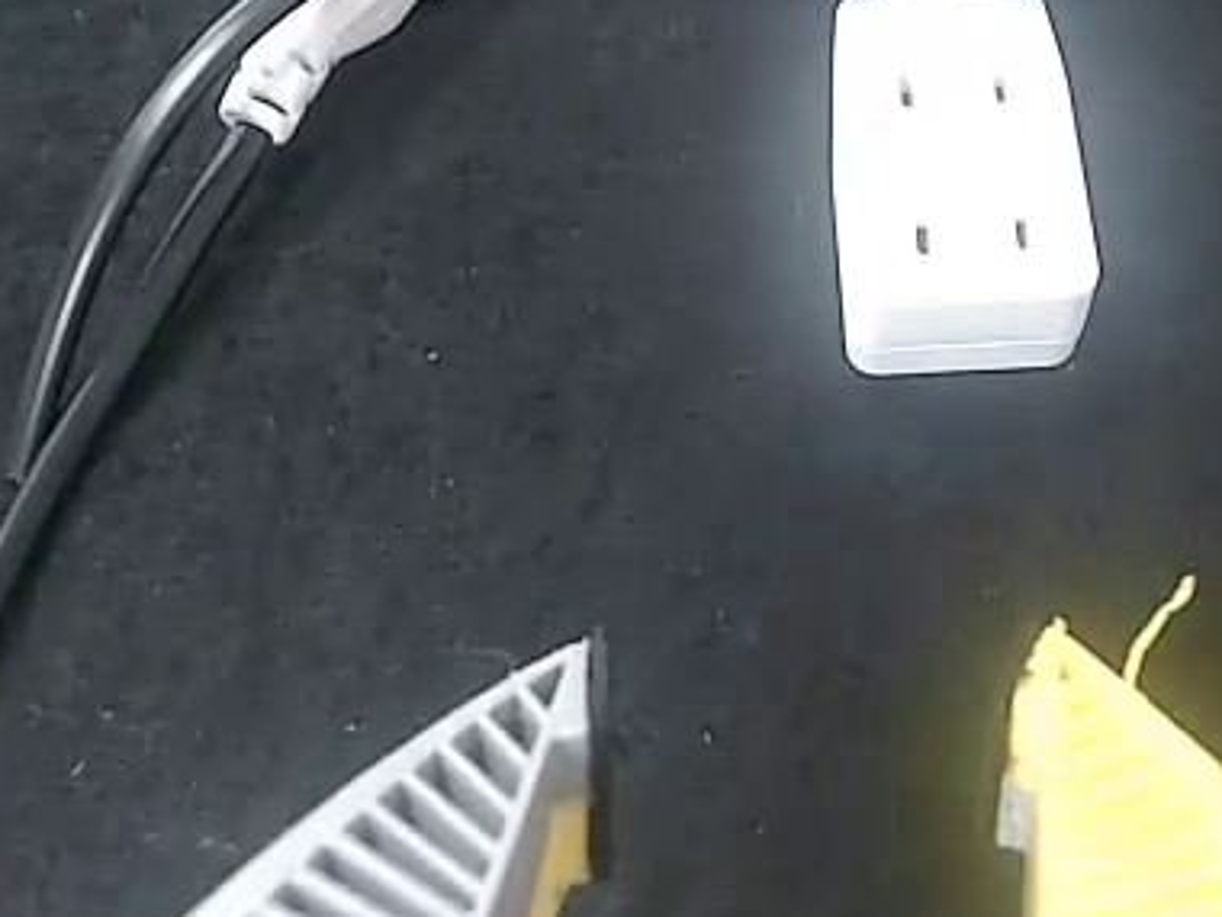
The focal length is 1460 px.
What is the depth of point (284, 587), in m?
0.18
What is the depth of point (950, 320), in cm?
17.4
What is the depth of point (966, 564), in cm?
17.9
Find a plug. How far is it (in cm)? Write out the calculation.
Pixel: (969, 265)
Endpoints: (835, 181), (1082, 162)
Apparent size = √((1082 − 835)² + (181 − 162)²) = 248 px
Physical size ≈ 3.1 cm
Depth = focal length × physical size / apparent size = 1460 × 3.1 / 248 = 18.2 cm
